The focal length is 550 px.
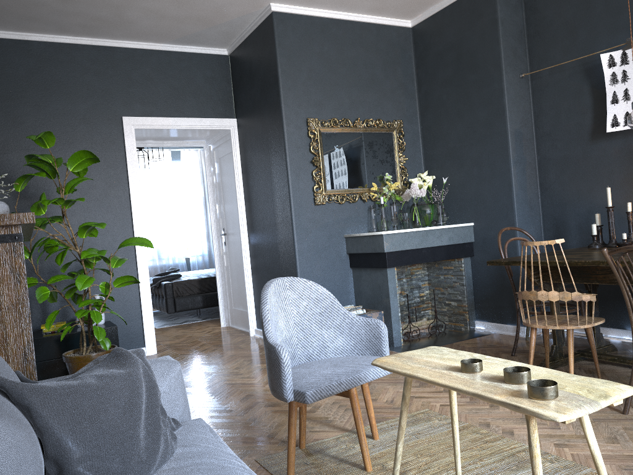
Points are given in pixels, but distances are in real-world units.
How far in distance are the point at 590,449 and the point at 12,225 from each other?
1.97 meters

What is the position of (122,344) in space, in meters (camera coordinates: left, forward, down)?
(1.82, 5.15, 0.92)

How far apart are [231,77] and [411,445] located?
4.39 meters

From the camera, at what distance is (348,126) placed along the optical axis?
5056mm

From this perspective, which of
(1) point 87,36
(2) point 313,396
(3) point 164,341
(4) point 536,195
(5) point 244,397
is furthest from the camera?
(3) point 164,341

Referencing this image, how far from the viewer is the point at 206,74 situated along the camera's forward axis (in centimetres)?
560

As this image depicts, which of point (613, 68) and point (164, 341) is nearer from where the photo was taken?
point (613, 68)

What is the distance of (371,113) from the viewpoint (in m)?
5.18

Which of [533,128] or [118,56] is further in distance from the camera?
[118,56]

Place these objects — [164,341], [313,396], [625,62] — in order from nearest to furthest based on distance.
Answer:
1. [313,396]
2. [625,62]
3. [164,341]

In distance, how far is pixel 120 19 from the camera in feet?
15.5

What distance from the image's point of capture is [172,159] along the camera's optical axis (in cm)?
1019

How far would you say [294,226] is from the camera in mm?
4766

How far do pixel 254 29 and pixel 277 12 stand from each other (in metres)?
0.41

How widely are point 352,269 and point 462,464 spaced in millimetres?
2880

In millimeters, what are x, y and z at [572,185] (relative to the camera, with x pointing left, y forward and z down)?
(-2034, 4352, -479)

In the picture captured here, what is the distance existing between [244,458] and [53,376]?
2581 millimetres

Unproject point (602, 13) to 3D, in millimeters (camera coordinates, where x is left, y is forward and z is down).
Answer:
(-2091, 4009, -1703)

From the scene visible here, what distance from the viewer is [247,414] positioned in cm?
317

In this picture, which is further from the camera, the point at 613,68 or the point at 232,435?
the point at 613,68

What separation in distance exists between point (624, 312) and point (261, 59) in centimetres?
367

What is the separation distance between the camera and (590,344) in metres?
3.12

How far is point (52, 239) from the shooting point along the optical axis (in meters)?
3.95
